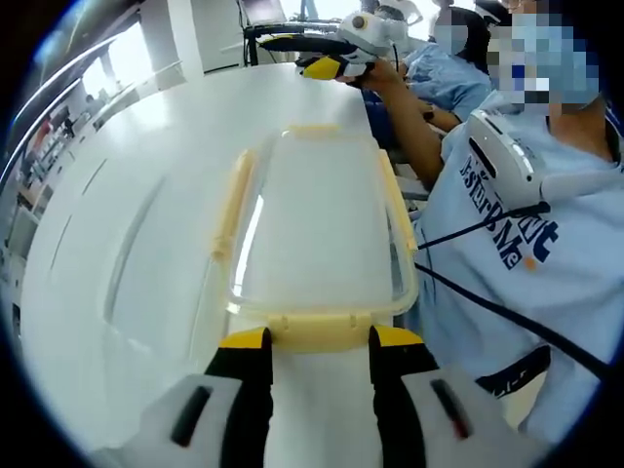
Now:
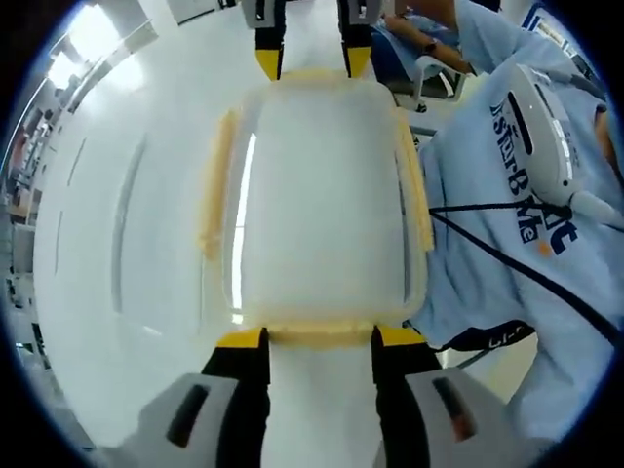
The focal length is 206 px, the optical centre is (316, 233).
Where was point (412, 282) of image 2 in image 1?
moved
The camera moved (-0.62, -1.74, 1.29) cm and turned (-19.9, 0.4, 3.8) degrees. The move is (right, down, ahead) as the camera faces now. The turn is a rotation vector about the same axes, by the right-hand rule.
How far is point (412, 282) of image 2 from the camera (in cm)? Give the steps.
In image 1: it moved, so can't triangulate
Estimated depth: about 12.5 cm
